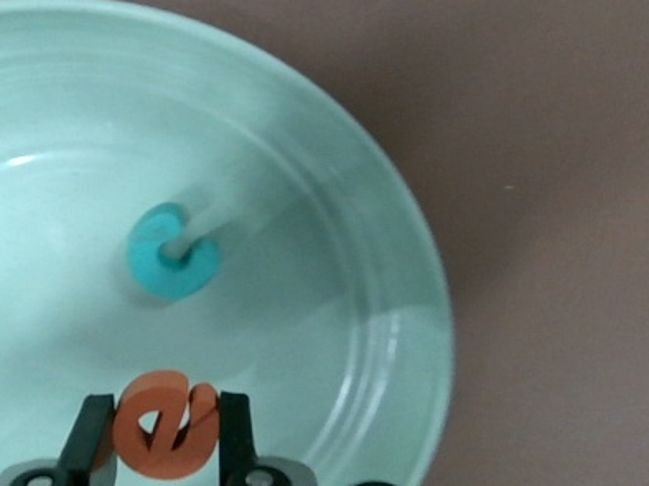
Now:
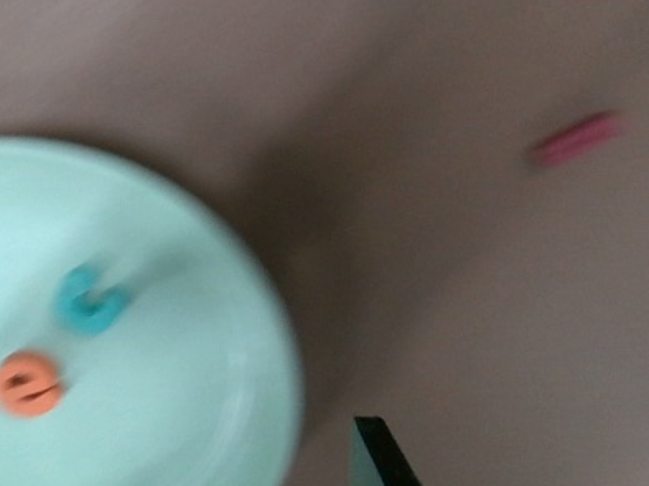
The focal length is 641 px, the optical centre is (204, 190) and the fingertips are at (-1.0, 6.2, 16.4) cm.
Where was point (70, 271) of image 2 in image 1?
[151, 208]
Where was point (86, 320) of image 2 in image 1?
[172, 276]
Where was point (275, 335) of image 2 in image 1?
[425, 318]
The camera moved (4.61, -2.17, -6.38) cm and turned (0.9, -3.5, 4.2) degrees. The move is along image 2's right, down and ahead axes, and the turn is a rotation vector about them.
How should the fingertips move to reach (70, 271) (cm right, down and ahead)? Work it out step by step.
In image 1: (151, 208)
Lens distortion: small
Corrected for the turn = (151, 208) rotated by (-0.9, 3.5, -4.2) degrees = (192, 220)
Disparity in x = 192 − 70 = 122 px
Pixels from centre = 192 − 204 = -12 px
Depth = (focal length × move right − pixels from centre × move ahead) ÷ disparity = (641 × 4.61 − (-12) × (-6.38)) ÷ 122 = (2955.01 − 76.56) ÷ 122 = 2878.45 ÷ 122 = 23.6 cm
Right of the camera = (x − centre x) × depth ÷ focal length = (70 − 204) × 23.6 ÷ 641 = -4.9 cm
Down from the camera = (y − centre y) × depth ÷ focal length = (271 − 190) × 23.6 ÷ 641 = 3.0 cm
From the fingertips = (right, down, depth) − fingertips = (-4.9, 3.0, 23.6) − (-1.0, 6.2, 16.4) = (-3.9, -3.2, 7.2) cm
Between the fingers? no
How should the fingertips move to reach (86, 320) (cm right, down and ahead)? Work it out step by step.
In image 1: (172, 276)
Lens distortion: small
Corrected for the turn = (172, 276) rotated by (-0.9, 3.5, -4.2) degrees = (218, 287)
Disparity in x = 218 − 86 = 132 px
Pixels from centre = 218 − 204 = 14 px
Depth = (focal length × move right − pixels from centre × move ahead) ÷ disparity = (641 × 4.61 − 14 × (-6.38)) ÷ 132 = (2955.01 − (-89.32)) ÷ 132 = 3044.33 ÷ 132 = 23.1 cm
Right of the camera = (x − centre x) × depth ÷ focal length = (86 − 204) × 23.1 ÷ 641 = -4.3 cm
Down from the camera = (y − centre y) × depth ÷ focal length = (320 − 190) × 23.1 ÷ 641 = 4.7 cm
From the fingertips = (right, down, depth) − fingertips = (-4.3, 4.7, 23.1) − (-1.0, 6.2, 16.4) = (-3.3, -1.5, 6.7) cm
Between the fingers? no
